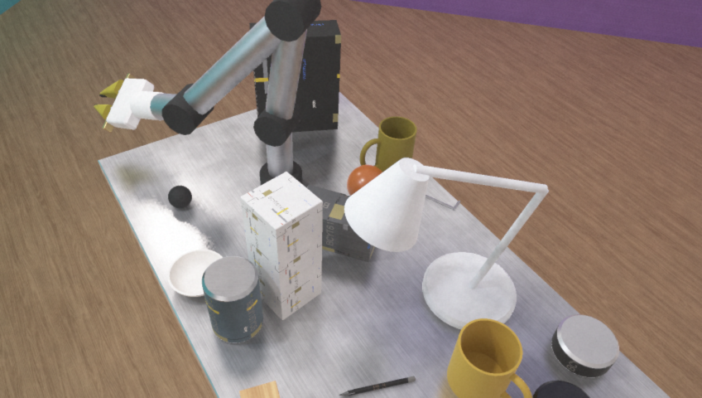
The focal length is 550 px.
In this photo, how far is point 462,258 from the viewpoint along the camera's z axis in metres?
0.889

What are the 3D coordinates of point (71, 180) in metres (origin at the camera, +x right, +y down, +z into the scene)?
(-1.165, -0.078, 2.307)

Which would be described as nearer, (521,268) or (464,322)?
(464,322)

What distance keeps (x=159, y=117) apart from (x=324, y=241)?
34.2 cm

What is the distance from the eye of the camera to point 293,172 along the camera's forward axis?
988 millimetres

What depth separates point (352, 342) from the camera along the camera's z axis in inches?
31.22

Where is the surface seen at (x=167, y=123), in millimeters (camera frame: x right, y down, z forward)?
(-294, -121, 887)

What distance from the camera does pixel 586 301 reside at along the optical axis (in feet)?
6.536

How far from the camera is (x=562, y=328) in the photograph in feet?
2.572

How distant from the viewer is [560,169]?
2501 mm

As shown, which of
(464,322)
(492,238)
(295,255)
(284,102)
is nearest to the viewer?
(295,255)

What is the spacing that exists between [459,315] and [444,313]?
0.81 inches

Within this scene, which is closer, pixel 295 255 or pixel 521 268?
pixel 295 255

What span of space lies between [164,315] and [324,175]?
110.5 centimetres

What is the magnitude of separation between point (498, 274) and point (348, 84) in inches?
85.74

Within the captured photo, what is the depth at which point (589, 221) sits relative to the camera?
2276 mm

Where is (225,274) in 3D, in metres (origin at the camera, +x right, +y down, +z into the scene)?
(-0.166, 0.100, 0.731)

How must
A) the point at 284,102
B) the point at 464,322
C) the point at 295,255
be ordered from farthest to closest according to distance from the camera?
the point at 284,102 → the point at 464,322 → the point at 295,255

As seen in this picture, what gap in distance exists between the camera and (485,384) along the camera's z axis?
0.691 metres

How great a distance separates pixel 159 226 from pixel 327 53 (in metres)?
0.426

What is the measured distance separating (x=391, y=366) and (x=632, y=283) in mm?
1632

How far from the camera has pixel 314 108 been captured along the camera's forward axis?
1.092 m

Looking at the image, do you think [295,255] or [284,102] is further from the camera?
[284,102]
